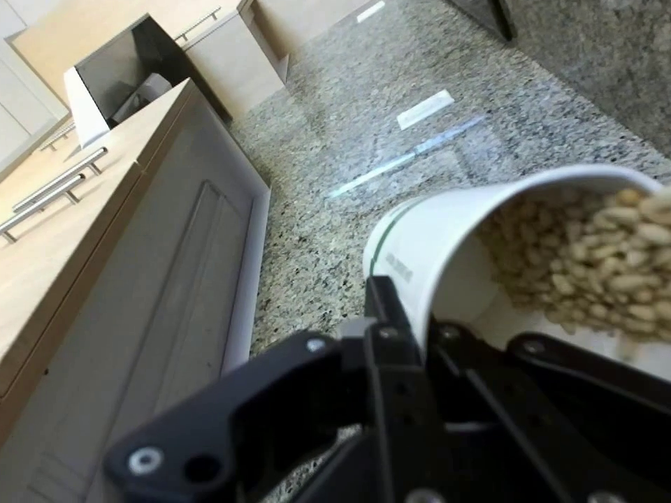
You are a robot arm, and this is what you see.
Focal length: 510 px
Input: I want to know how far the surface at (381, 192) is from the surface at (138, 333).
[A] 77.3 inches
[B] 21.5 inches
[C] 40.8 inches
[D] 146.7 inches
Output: [B]
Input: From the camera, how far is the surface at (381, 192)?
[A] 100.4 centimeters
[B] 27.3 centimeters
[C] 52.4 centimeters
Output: [A]
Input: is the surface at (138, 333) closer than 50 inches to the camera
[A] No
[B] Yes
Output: [B]
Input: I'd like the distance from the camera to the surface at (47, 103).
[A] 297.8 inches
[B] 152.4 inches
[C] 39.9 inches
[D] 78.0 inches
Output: [D]
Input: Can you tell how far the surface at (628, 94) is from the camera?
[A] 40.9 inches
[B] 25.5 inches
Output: [B]
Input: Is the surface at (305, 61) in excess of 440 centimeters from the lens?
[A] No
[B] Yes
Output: [A]
